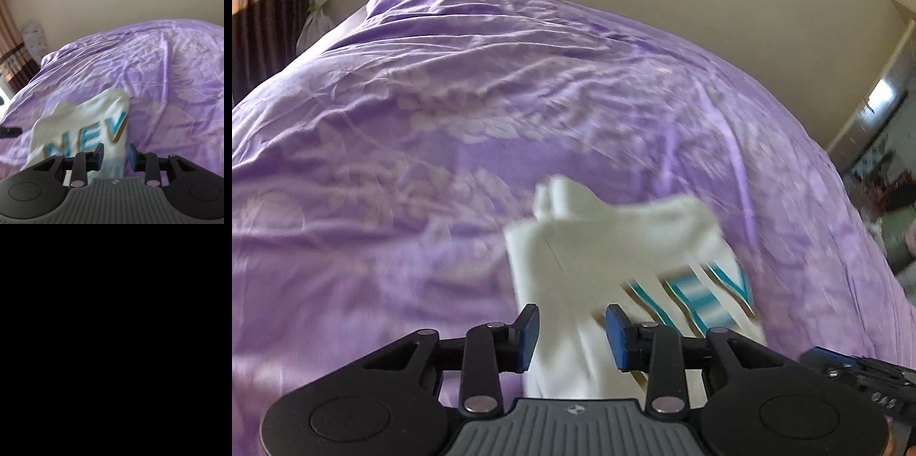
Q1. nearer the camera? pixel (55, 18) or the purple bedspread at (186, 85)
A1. the purple bedspread at (186, 85)

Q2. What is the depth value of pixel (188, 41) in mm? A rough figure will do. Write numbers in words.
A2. four hundred forty-two millimetres

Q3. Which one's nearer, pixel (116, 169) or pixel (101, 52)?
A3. pixel (116, 169)

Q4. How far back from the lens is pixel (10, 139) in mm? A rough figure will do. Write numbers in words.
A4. three hundred sixty-six millimetres

